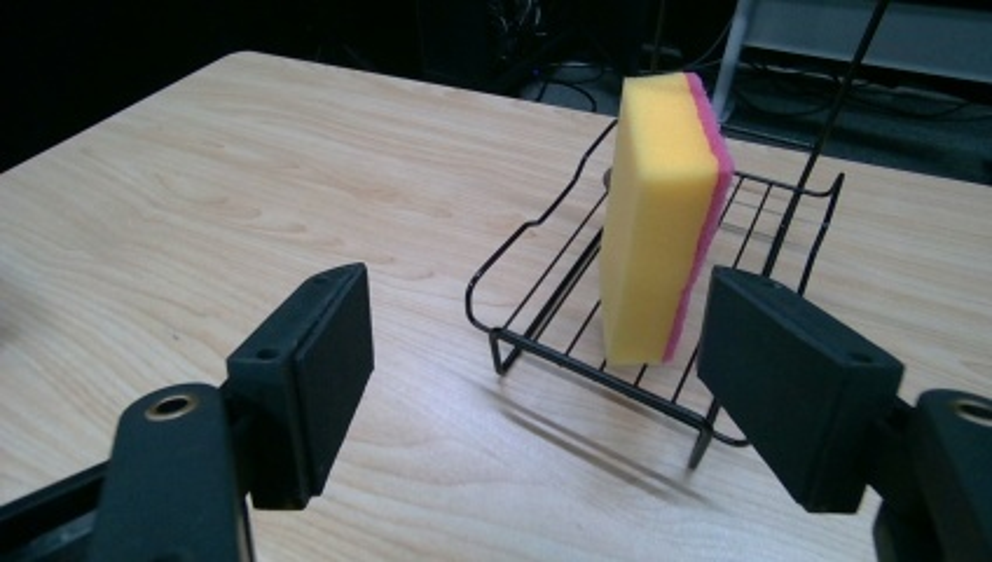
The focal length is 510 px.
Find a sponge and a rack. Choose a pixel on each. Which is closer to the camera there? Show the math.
Sponge: pixel (672, 167), depth ~ 16.5 cm
Rack: pixel (775, 216), depth ~ 35.4 cm
Comparison: 16.5 < 35.4
Closer to the camera: sponge
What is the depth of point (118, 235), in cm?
40.3
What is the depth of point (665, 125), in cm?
17.9
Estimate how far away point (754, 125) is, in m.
1.63
